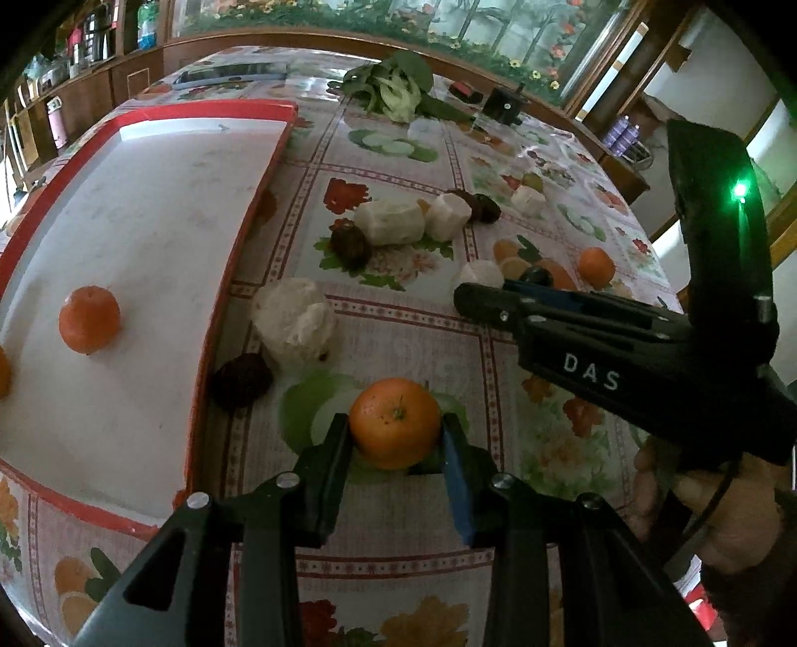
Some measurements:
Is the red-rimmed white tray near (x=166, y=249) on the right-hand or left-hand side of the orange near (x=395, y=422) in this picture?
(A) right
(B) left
B

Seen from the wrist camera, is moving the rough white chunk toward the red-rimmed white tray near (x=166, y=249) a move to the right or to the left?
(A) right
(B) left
B

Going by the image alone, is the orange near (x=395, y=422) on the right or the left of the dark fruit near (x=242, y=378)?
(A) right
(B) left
A

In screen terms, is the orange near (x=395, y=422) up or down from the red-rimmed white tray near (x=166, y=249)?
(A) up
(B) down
B

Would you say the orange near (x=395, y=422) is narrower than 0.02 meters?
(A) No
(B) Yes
A

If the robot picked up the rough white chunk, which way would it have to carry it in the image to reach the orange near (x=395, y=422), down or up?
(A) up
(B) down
B

